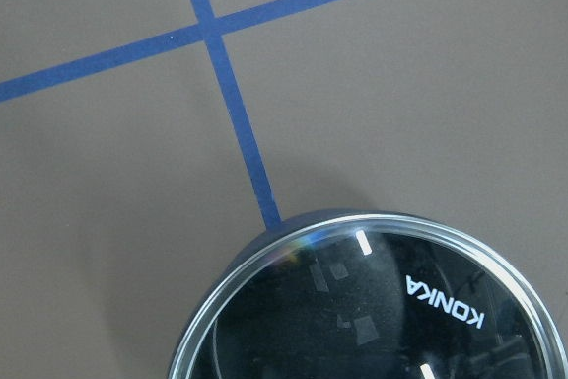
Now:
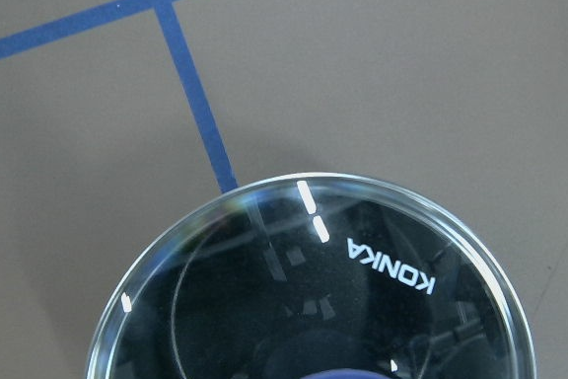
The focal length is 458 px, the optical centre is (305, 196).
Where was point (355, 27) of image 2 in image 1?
[392, 62]
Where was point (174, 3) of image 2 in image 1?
[223, 36]
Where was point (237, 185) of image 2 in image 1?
[276, 207]
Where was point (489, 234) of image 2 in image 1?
[512, 260]
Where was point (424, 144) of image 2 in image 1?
[453, 174]
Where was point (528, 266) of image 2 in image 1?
[547, 291]
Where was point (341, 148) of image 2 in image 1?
[375, 176]
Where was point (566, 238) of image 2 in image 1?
out of view
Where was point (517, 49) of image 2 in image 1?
[543, 87]
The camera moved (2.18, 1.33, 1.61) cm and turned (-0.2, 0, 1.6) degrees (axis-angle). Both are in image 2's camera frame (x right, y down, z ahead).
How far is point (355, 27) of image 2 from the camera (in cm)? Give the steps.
In image 1: (392, 62)
Lens distortion: small
Corrected for the turn = (392, 62) rotated by (0.2, 0, -1.6) degrees = (388, 58)
Shift in x = 388 - 355 = 33 px
Pixels from centre = 388 - 305 = 83 px
Depth = (focal length * move right - pixels from centre * move ahead) / shift = (458 * 2.18 - 83 * 1.61) / 33 = (998.44 - 133.63) / 33 = 864.81 / 33 = 26.2 cm
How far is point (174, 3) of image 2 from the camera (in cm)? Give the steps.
In image 1: (223, 36)
Lens distortion: small
Corrected for the turn = (223, 36) rotated by (0.2, 0, -1.6) degrees = (218, 37)
Shift in x = 218 - 174 = 44 px
Pixels from centre = 218 - 305 = -87 px
Depth = (focal length * move right - pixels from centre * move ahead) / shift = (458 * 2.18 - (-87) * 1.61) / 44 = (998.44 - (-140.07)) / 44 = 1138.51 / 44 = 25.9 cm
